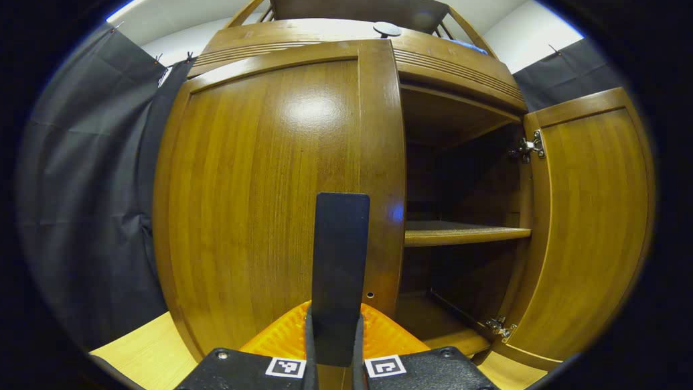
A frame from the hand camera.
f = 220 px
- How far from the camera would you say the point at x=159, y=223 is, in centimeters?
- Looks like 17 centimeters.
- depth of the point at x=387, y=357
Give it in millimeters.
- Maybe 63 millimeters.
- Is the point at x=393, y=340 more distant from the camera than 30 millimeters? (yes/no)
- yes
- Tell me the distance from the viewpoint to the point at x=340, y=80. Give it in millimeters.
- Close to 152 millimeters.
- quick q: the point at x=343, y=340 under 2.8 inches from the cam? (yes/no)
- no
